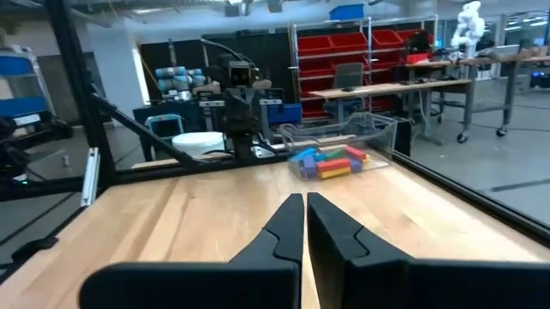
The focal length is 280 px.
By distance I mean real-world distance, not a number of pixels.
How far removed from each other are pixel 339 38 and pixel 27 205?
4260 millimetres

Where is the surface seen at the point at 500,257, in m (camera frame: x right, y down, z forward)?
(0.275, 0.125, 0.341)

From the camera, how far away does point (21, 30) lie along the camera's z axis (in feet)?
13.83

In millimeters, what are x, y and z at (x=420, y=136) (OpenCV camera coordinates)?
(1835, -261, 3576)

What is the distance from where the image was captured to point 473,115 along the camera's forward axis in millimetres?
3973

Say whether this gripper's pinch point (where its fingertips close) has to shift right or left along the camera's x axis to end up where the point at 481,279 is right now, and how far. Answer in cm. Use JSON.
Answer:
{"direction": "right", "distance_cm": 1.7}

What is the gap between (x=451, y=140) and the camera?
3392mm

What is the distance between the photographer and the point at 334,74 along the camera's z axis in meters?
3.91

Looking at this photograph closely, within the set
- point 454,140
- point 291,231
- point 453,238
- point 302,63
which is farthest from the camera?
point 302,63

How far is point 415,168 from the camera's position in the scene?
2.035 feet

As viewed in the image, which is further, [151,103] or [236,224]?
[151,103]

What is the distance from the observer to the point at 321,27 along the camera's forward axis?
14.002ft

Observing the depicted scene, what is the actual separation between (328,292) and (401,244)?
36.1 cm

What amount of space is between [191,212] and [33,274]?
0.24 m

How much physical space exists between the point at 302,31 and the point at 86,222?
433.9 centimetres

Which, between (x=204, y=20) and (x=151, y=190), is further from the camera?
(x=204, y=20)

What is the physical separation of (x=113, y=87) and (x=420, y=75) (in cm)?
467.5

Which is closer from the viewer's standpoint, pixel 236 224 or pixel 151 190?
pixel 236 224

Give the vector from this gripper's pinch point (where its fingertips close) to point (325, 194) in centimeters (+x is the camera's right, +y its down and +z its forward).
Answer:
(8.4, 5.7, 44.6)

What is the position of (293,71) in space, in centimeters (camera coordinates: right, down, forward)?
(22.6, -121.0, 399.7)

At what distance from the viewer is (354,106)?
11.789ft

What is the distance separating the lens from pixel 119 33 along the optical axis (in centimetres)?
441.5

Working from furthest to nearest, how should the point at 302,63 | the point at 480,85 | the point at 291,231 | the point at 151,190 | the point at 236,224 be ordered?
the point at 480,85 > the point at 302,63 > the point at 151,190 > the point at 236,224 > the point at 291,231

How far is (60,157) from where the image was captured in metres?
3.72

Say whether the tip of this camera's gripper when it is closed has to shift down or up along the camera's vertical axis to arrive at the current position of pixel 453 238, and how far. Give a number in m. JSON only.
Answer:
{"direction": "down", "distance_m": 0.096}

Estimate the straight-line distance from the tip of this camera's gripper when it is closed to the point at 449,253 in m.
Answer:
0.34

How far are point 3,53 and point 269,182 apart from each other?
4.72 metres
